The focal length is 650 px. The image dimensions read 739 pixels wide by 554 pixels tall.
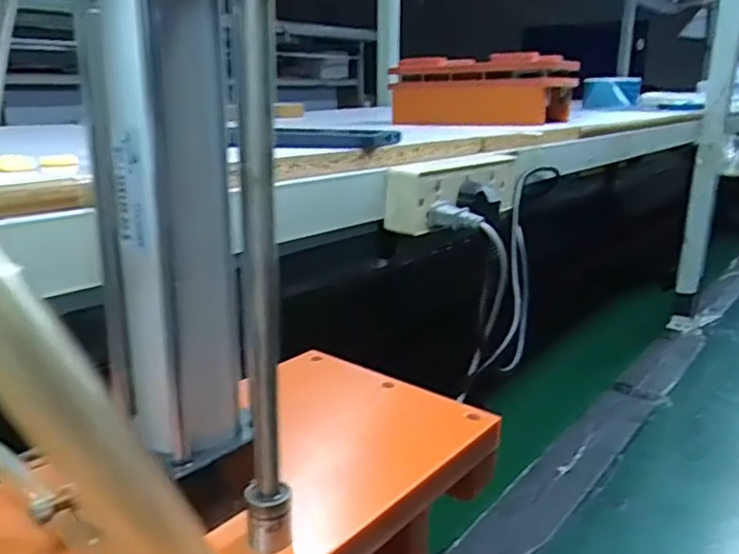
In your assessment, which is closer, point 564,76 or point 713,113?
point 564,76

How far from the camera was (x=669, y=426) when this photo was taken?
1.01m

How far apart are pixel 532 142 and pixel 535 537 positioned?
441 millimetres

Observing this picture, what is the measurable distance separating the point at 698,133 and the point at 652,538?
0.91 m

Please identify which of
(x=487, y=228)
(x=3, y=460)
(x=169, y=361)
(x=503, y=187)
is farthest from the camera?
(x=503, y=187)

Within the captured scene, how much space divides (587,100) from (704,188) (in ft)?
1.36

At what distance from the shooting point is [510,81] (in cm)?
88.5

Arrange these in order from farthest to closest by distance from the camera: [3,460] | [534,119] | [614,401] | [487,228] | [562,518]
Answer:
[614,401] > [534,119] > [562,518] > [487,228] > [3,460]

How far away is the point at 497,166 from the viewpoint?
1.942 feet

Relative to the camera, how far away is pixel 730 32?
123.0 cm

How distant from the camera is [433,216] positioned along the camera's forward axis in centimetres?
51.7

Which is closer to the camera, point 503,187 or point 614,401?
point 503,187

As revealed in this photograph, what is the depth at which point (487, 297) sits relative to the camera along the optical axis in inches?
21.30

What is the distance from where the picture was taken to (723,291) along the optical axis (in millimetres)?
1641

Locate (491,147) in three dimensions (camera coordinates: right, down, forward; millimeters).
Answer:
(122, -130, 652)

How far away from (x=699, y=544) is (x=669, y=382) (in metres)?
0.47

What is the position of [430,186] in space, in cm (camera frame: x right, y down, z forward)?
(4.8, -7.1, 51.2)

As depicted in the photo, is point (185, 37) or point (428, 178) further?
point (428, 178)

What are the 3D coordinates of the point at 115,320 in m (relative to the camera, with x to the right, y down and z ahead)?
(-0.084, 0.014, 0.217)

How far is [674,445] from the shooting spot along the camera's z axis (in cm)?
97.4

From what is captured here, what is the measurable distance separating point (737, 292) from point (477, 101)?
1145mm

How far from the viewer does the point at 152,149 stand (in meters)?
0.18

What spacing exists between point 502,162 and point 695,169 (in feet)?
3.19
